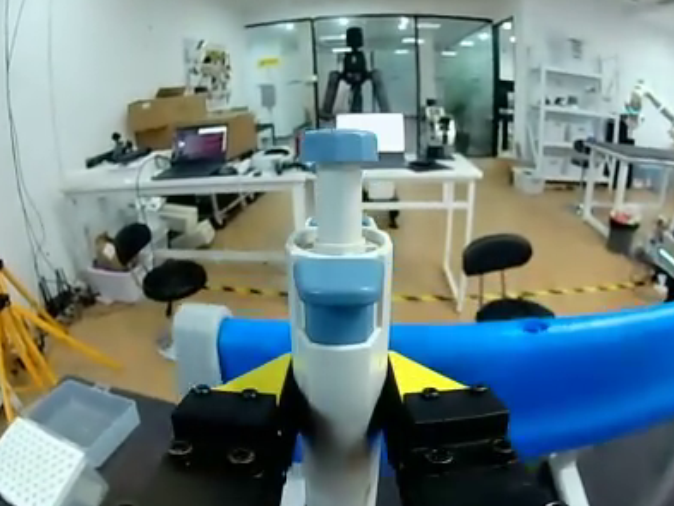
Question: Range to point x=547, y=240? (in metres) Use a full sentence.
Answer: The picture puts point x=547, y=240 at a depth of 2.53 m.

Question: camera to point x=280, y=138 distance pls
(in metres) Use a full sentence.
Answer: Point x=280, y=138 lies at roughly 5.53 m from the camera.

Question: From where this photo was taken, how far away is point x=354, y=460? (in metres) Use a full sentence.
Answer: The distance between the lens and point x=354, y=460 is 0.10 m.

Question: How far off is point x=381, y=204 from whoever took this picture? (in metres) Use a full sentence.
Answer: By my estimate, point x=381, y=204 is 1.66 m from the camera.

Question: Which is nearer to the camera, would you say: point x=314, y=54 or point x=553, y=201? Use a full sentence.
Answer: Measured from the camera, the closer of point x=314, y=54 and point x=553, y=201 is point x=553, y=201.

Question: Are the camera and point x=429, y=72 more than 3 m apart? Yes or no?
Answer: Yes.

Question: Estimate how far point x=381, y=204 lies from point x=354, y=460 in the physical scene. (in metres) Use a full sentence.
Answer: The straight-line distance between point x=354, y=460 and point x=381, y=204 is 1.60 m.

